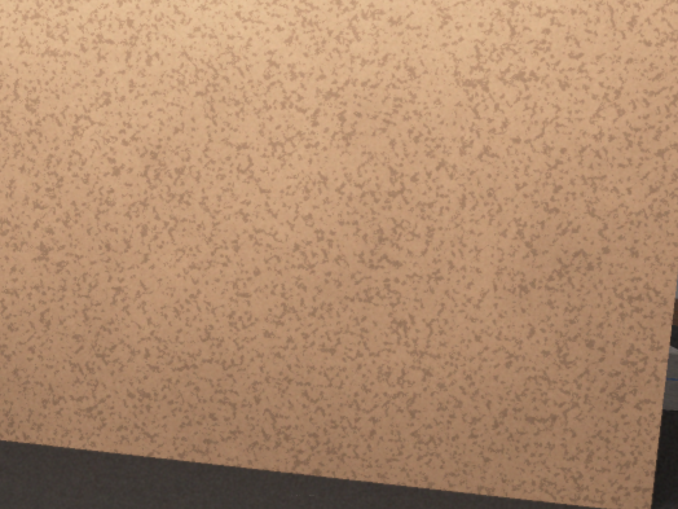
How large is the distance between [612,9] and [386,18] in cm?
9.5

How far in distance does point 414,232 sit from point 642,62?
11.8cm

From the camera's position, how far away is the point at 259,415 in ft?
1.344

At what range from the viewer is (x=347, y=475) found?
408mm

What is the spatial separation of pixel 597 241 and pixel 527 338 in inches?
2.01

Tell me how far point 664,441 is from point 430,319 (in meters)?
0.205

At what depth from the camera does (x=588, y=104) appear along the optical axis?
38.6 cm

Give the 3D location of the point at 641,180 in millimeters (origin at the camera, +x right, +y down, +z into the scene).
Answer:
(127, -31, 387)

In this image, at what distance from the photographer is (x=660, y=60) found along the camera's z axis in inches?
15.05

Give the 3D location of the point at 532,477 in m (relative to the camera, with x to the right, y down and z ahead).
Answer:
(0.084, 0.097, 0.400)

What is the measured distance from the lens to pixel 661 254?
38.8cm

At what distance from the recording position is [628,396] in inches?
15.50

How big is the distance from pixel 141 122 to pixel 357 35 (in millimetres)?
102

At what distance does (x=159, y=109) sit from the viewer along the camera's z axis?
40.4 centimetres

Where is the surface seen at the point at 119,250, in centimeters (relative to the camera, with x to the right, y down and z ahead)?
(-9.8, -0.2, 41.0)

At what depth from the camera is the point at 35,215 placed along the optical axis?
413 millimetres

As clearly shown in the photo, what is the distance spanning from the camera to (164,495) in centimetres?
36.9
